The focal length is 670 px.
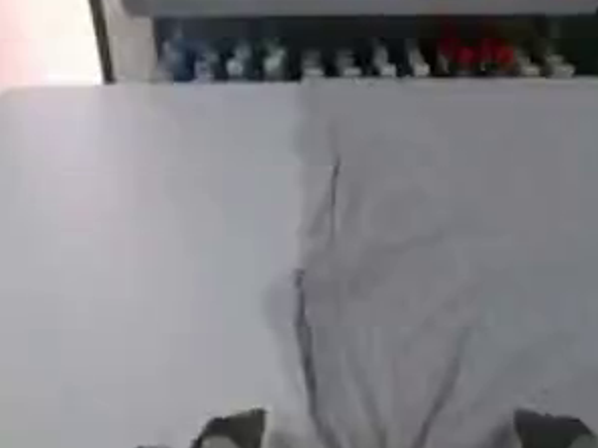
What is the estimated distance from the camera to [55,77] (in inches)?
77.68

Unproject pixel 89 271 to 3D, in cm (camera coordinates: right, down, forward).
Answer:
(-9.8, 2.3, 32.4)

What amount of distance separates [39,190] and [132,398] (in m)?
0.198

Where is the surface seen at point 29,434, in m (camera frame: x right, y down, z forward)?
(-0.092, 0.073, 0.233)

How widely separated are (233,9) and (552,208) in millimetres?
990

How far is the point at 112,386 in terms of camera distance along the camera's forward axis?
9.94 inches

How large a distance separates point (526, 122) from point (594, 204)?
0.127 metres

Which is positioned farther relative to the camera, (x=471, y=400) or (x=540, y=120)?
(x=540, y=120)

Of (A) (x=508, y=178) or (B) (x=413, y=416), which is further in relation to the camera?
(A) (x=508, y=178)

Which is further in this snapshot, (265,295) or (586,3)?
(586,3)

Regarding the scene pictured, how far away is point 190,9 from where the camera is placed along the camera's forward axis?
1246mm

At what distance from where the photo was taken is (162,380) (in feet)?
0.835

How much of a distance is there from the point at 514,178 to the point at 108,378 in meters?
0.262

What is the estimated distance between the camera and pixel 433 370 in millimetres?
249

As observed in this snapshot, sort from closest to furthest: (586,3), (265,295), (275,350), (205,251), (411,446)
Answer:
(411,446) → (275,350) → (265,295) → (205,251) → (586,3)

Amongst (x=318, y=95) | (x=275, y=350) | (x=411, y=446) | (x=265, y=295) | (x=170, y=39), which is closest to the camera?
(x=411, y=446)

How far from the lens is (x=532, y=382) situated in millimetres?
240

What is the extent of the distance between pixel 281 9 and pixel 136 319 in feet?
3.432

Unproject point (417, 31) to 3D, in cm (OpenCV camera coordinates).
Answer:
(26.1, -41.9, 146.3)

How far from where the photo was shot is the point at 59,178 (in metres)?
0.416

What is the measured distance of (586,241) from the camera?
0.331 meters

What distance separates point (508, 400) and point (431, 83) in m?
0.372

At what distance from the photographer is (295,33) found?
1.486 m
